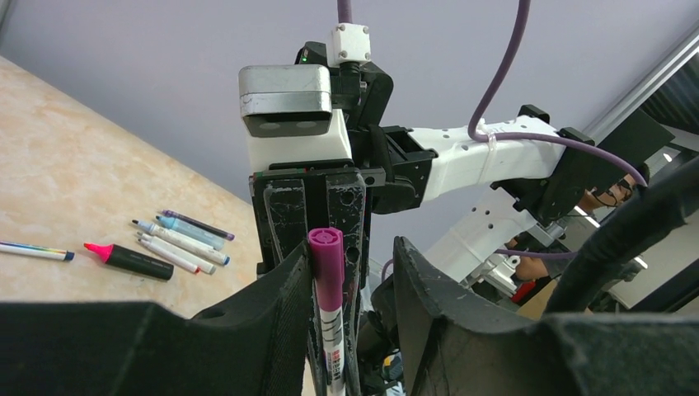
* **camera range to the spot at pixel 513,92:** 27.9 inches
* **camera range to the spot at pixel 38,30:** 24.2 inches
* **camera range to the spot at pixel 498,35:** 26.4 inches
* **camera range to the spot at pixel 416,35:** 26.1 inches
